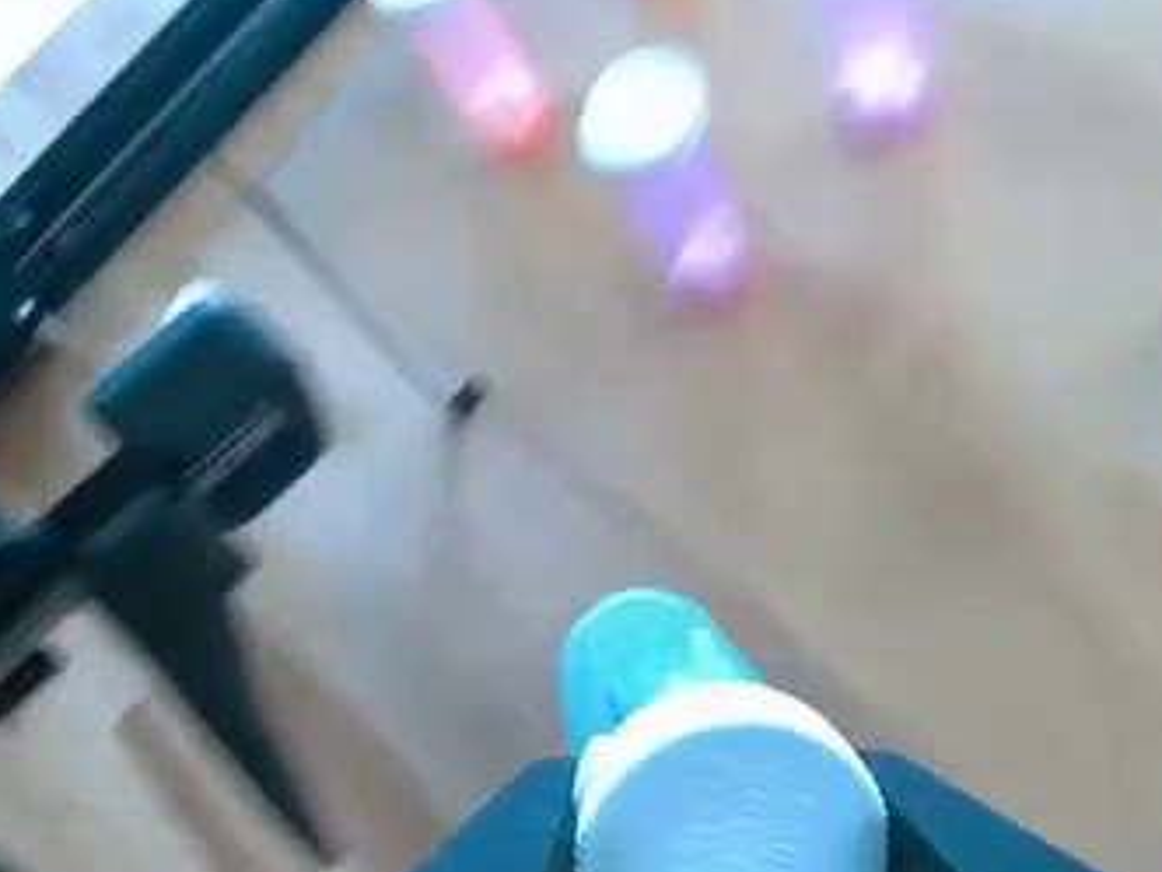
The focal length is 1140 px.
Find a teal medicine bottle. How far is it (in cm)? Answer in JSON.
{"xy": [712, 817], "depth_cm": 9.1}
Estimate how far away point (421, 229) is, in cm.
33.0
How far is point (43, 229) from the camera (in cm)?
59.6
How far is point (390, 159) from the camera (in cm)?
34.3
